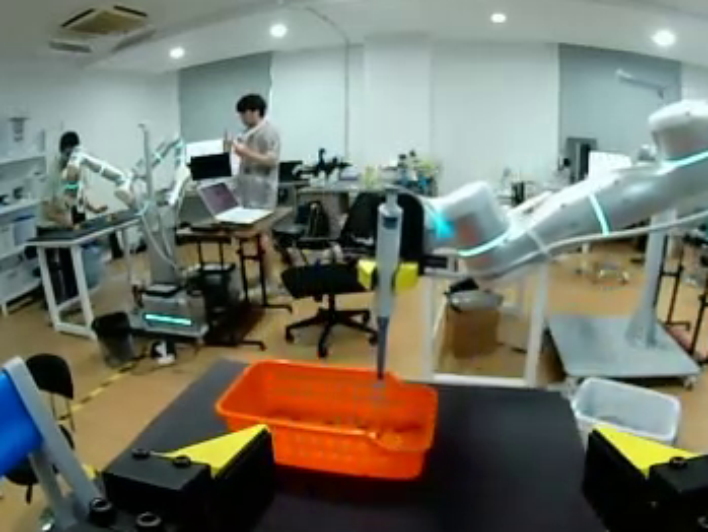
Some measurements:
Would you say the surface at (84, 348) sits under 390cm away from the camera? Yes
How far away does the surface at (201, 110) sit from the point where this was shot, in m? 5.822m
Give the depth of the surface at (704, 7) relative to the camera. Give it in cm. 225.9cm
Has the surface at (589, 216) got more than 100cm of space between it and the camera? No
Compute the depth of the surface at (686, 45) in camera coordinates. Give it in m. 3.221m
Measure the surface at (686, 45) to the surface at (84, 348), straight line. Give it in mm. 6310mm
